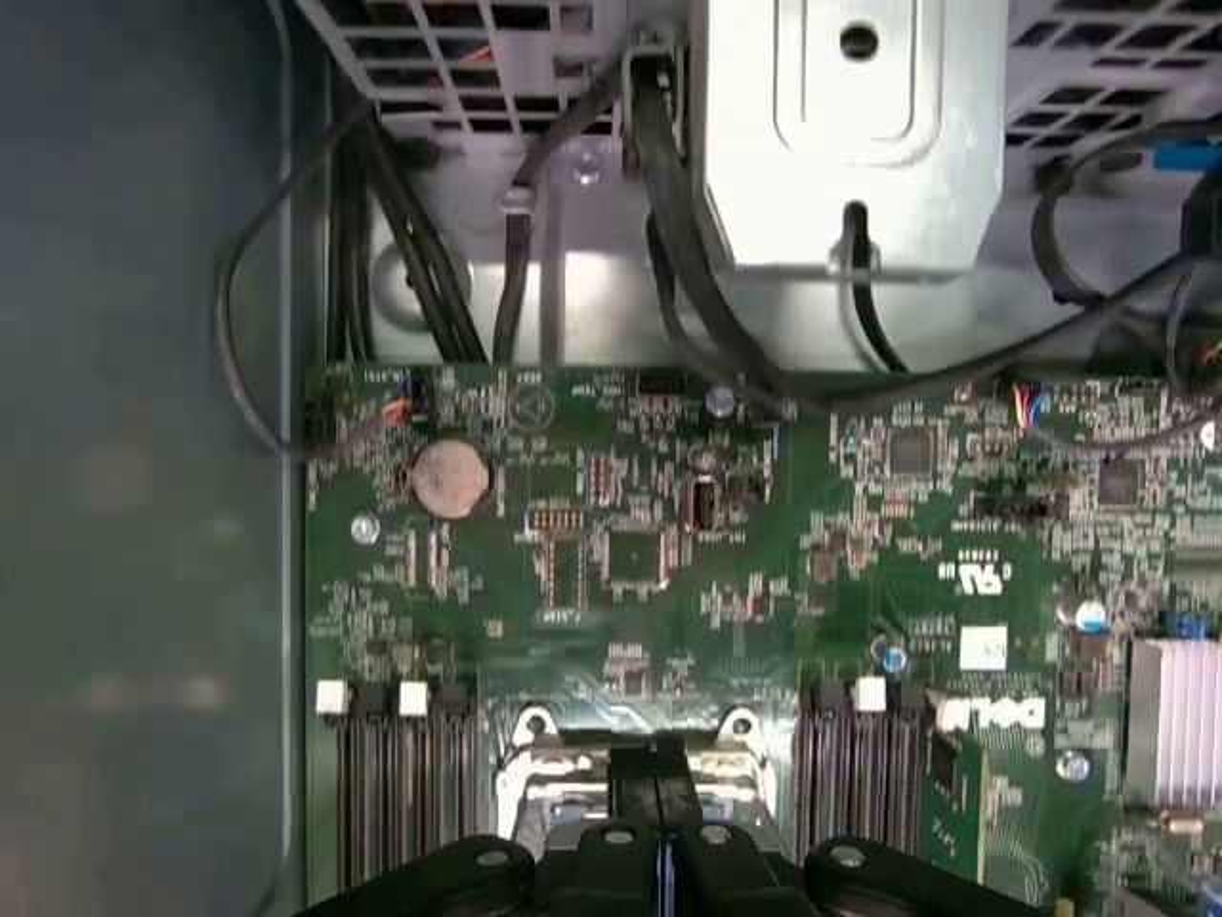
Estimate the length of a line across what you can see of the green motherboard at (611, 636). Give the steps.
Physical span ~ 22.8 cm
Edges: (308, 631), (1155, 646)
Span in the image = sqrt((1155 - 308)**2 + (646 - 631)**2) = 847 px
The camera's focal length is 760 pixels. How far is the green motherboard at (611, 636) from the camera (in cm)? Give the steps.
Distance = focal length * physical span / span in the image = 760 * 22.8 / 847 = 20.5 cm
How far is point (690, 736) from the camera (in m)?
0.204
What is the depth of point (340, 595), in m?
0.203
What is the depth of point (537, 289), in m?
0.216
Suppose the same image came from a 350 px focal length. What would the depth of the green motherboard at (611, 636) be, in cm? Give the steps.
Distance = focal length * physical span / span in the image = 350 * 22.8 / 847 = 9.4 cm
